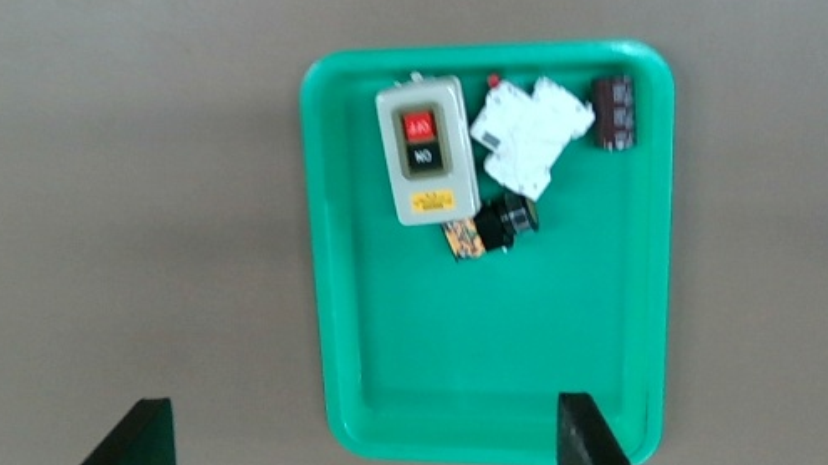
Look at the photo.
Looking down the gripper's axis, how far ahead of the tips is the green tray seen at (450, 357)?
Close to 0.359 m.
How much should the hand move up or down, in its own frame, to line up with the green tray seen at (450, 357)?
You'd move 0.130 m down.
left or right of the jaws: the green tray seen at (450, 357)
I'd say right.
